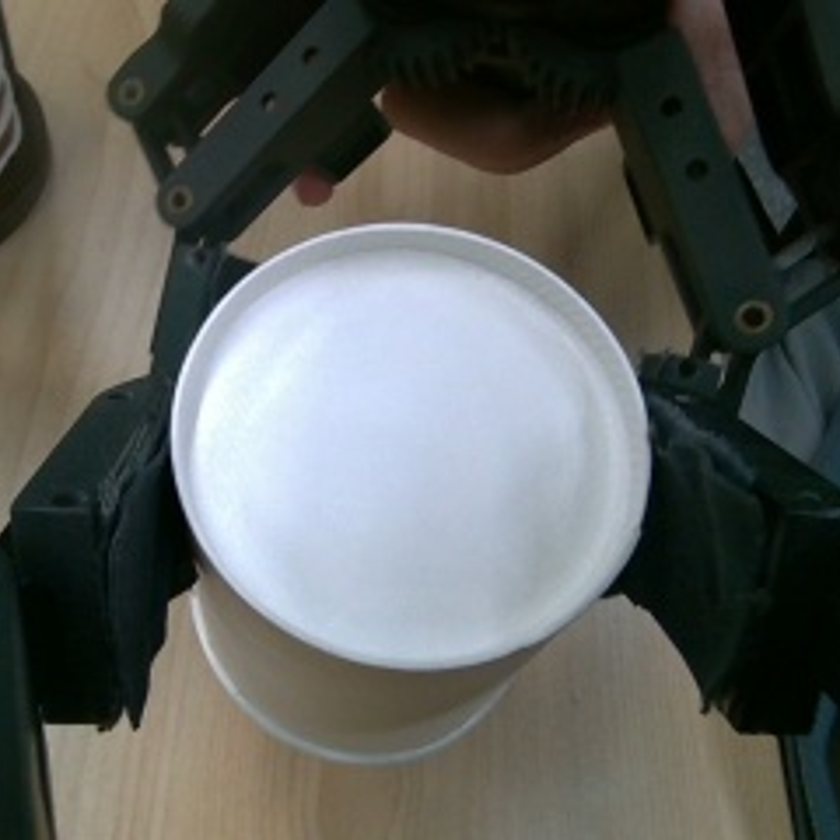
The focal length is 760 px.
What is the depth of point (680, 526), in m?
0.087
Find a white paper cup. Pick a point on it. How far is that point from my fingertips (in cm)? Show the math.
Where the fingertips would meet: at (386, 433), depth ≈ 11.2 cm
White paper cup: at (407, 442), depth ≈ 8.9 cm
Forward = object depth - fingertip depth = 8.9 - 11.2 = -2.3 cm
Right of the fingertips ≈ 0.1 cm
Down from the fingertips ≈ 0.1 cm
Straight-line distance = √(forward² + right² + down²) = √((-2.3)² + 0.1² + 0.1²) = 2.3 cm
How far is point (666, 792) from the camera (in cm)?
21.7
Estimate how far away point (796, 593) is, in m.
0.073
